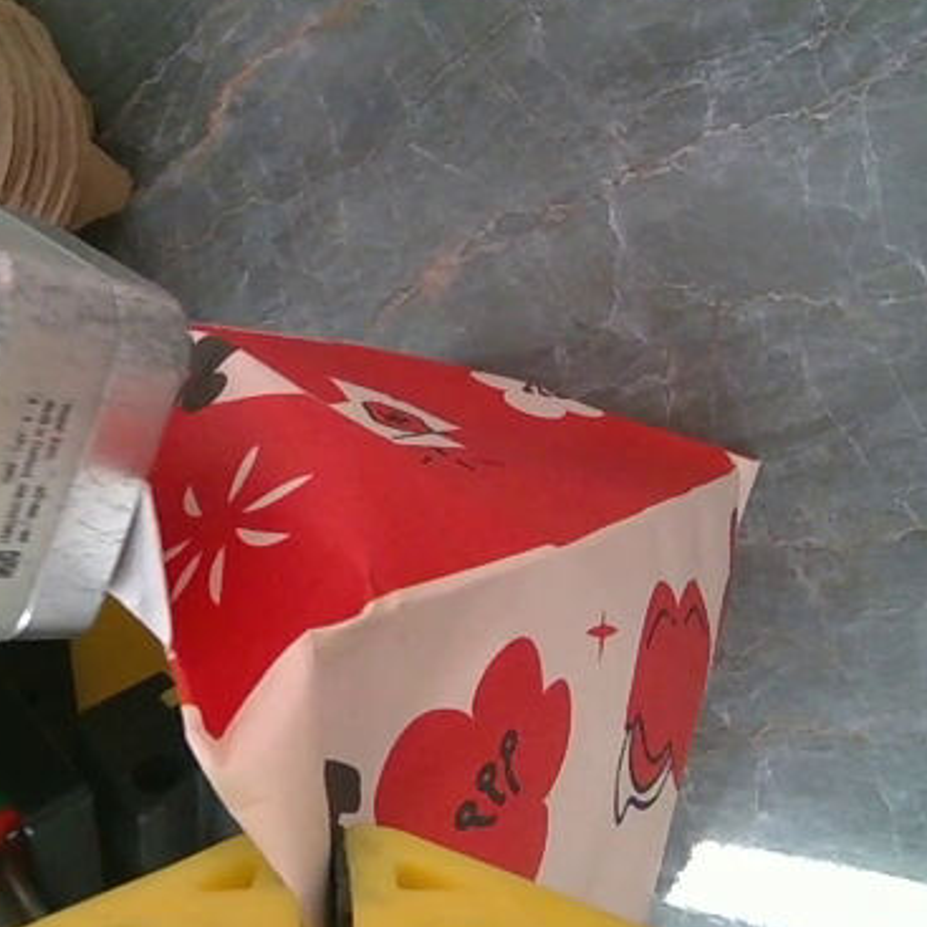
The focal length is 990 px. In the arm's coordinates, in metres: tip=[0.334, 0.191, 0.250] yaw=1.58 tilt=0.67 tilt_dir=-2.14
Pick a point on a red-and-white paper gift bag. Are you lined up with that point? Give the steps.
Red-and-white paper gift bag: at (450, 577)
Spot straight below the gripper: (484, 765)
Offset right in the picture: about 0.001 m
Offset up in the picture: about 0.025 m
Picture right, in the arm's axes = (cos(yaw), sin(yaw)) = (cos(1.58), sin(1.58)) = (-0.009, 1.000)
Picture up, in the arm's axes = (-sin(yaw), cos(yaw)) = (-1.000, -0.009)
Move = offset right * picture right + offset up * picture up = 0.001 * (-0.009, 1.000) + 0.025 * (-1.000, -0.009) = (-0.025, 0.001) m
Target = tip + move = (0.334, 0.191) + (-0.025, 0.001) = (0.309, 0.192) m
Distance to move = sqrt((-0.025)^2 + 0.001^2) = 0.025 m
Lined up (within 0.02 m)? 0.025 >= 0.02, so no
